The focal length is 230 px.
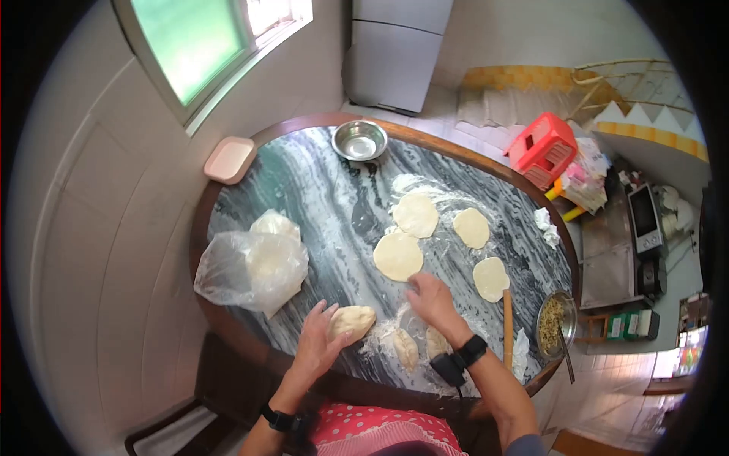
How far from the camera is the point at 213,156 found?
1.987ft

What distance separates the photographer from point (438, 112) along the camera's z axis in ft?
5.925

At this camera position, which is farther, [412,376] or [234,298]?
[412,376]

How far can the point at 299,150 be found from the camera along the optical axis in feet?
2.153

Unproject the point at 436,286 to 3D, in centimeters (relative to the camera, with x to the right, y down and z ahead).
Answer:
(13.2, 8.3, 40.1)

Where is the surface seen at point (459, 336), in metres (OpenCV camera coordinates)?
(0.157, 0.157, 0.336)

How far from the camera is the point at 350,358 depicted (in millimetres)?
498

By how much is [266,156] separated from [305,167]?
0.462 ft

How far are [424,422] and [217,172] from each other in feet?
2.669

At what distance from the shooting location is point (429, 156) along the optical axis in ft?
2.212

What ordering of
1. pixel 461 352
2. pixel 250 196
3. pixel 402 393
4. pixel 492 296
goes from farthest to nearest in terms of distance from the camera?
pixel 250 196, pixel 492 296, pixel 402 393, pixel 461 352

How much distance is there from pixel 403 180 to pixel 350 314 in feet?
1.280

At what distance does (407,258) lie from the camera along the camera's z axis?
0.575 metres

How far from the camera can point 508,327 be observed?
510 millimetres

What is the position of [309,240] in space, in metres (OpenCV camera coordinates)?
(-0.134, 0.000, 0.578)

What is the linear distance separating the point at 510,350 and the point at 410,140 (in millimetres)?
696

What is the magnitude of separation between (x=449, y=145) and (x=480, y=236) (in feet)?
1.053

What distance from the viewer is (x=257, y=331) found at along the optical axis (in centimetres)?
50.9

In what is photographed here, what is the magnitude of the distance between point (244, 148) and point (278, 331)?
540mm

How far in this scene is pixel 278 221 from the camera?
53.6cm

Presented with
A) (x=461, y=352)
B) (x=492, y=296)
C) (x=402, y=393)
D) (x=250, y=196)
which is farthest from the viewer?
(x=250, y=196)

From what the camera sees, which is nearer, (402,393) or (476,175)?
(402,393)
